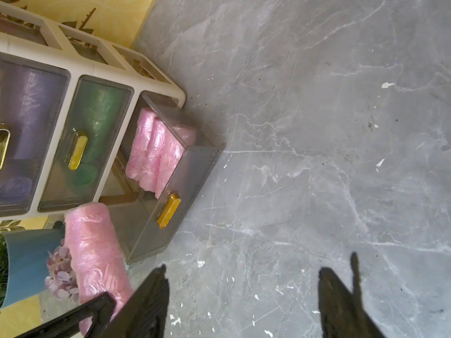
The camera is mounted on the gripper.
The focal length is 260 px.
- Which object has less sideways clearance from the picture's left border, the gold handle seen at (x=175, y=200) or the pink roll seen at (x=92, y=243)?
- the pink roll
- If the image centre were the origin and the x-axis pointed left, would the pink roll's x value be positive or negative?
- positive
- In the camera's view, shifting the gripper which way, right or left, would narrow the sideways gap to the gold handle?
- left
